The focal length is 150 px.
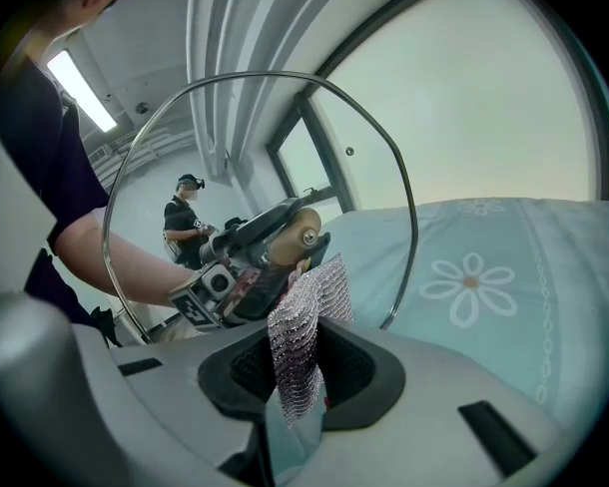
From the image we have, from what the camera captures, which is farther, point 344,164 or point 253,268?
point 344,164

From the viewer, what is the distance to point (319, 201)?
1661mm

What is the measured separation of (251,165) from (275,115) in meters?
0.838

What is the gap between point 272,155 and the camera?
6.135 feet

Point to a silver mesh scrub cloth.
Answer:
(301,334)

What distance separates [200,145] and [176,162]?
1197mm

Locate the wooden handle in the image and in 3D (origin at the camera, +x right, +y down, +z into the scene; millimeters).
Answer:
(295,233), at (-9, -10, 142)

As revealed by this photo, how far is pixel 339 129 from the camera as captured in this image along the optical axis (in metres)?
1.000

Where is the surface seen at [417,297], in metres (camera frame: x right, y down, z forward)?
(0.167, 0.080, 0.185)

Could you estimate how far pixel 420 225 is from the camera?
37.5 centimetres

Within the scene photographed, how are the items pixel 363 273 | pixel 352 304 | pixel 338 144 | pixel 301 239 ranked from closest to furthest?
pixel 301 239 → pixel 352 304 → pixel 363 273 → pixel 338 144

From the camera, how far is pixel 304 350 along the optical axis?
7.3 centimetres

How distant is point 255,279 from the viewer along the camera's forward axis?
0.165 meters

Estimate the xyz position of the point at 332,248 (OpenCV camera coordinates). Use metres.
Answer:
(0.095, 0.018, 0.494)

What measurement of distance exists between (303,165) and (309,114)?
0.591 meters

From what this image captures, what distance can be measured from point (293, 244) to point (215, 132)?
1995mm

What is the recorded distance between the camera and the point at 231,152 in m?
1.999

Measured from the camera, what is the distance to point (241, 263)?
172mm
